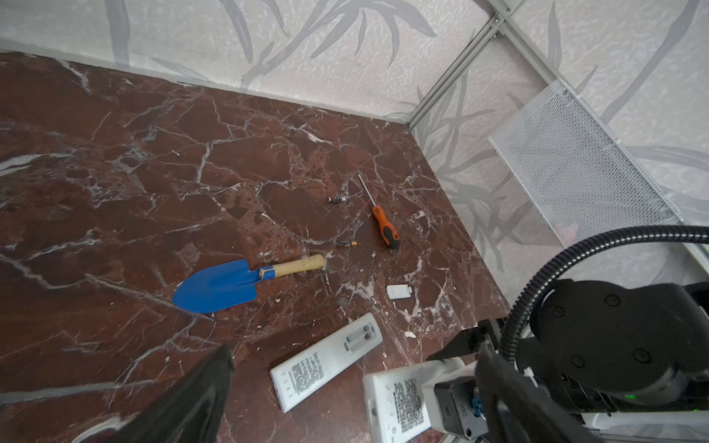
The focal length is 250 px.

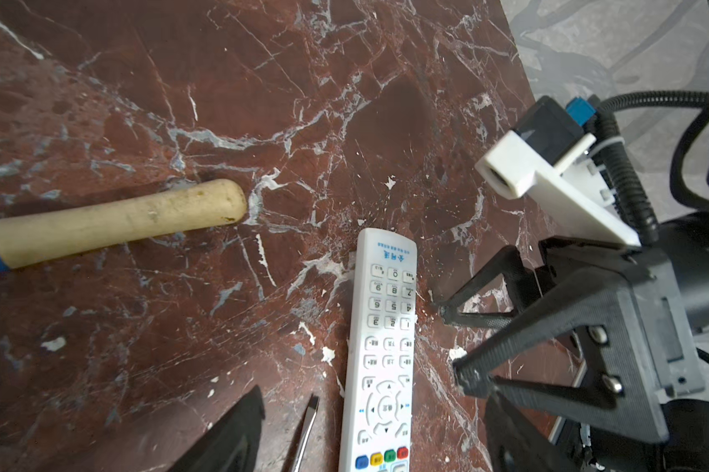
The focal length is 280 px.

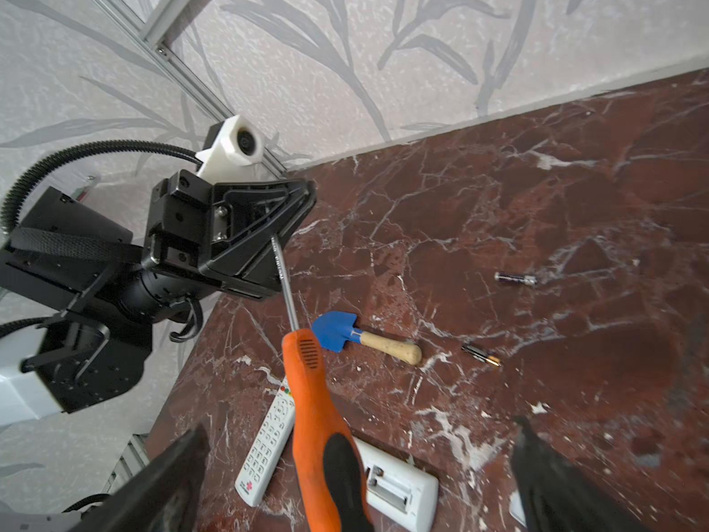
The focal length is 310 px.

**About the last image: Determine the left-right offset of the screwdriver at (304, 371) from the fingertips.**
Maybe 23 millimetres left.

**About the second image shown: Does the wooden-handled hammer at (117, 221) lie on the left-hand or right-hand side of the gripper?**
Going by the photo, left.

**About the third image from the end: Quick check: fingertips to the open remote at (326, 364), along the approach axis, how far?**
The open remote at (326, 364): 166 millimetres.

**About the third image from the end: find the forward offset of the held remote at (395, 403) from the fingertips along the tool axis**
About 57 millimetres.

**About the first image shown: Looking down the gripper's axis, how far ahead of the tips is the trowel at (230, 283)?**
209 millimetres more.

